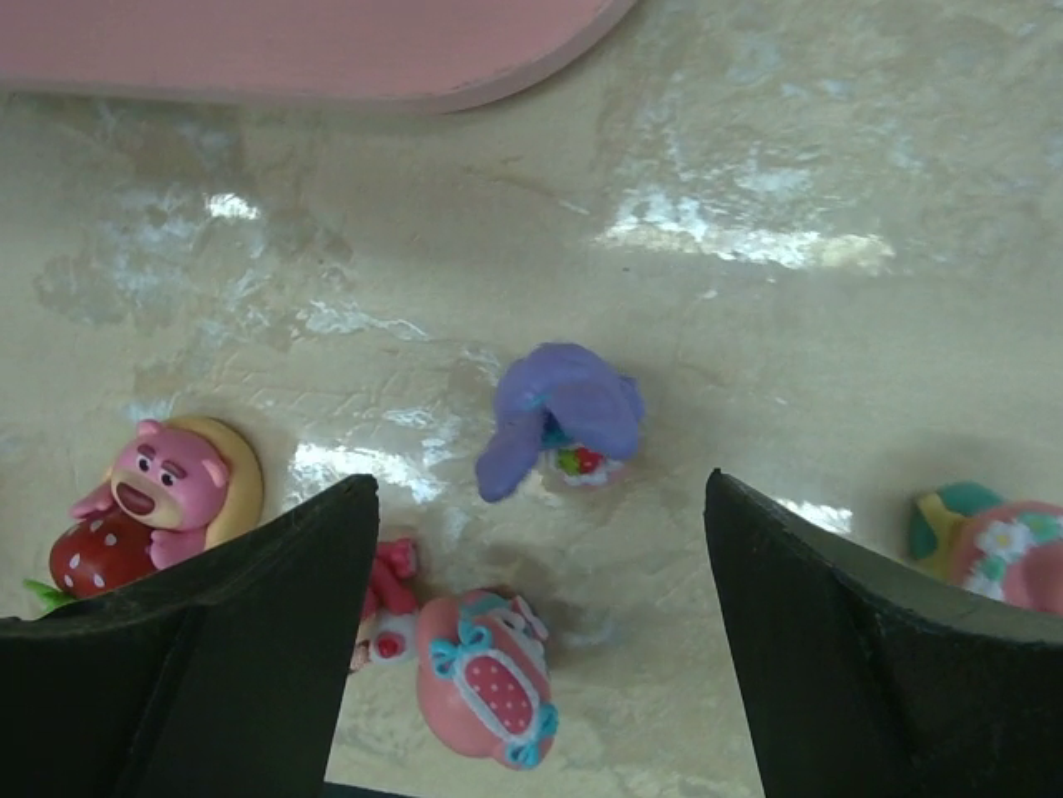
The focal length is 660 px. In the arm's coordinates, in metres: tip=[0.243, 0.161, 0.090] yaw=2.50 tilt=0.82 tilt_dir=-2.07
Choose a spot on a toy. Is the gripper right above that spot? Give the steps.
Toy: at (997, 557)
Spot straight below the gripper: (560, 460)
Offset right in the picture ≈ 0.115 m
Offset up in the picture ≈ -0.022 m
Picture right, in the arm's axes = (cos(yaw), sin(yaw)) = (cos(2.50), sin(2.50)) = (-0.801, 0.598)
Picture up, in the arm's axes = (-sin(yaw), cos(yaw)) = (-0.598, -0.801)
Move = offset right × picture right + offset up × picture up = 0.115 × (-0.801, 0.598) + (-0.022) × (-0.598, -0.801) = (-0.079, 0.086) m
New position = tip + move = (0.243, 0.161) + (-0.079, 0.086) = (0.164, 0.247) m
Distance to move = √((-0.079)² + 0.086²) = 0.117 m
Lined up (within 0.02 m)? 0.117 ≥ 0.02, so no
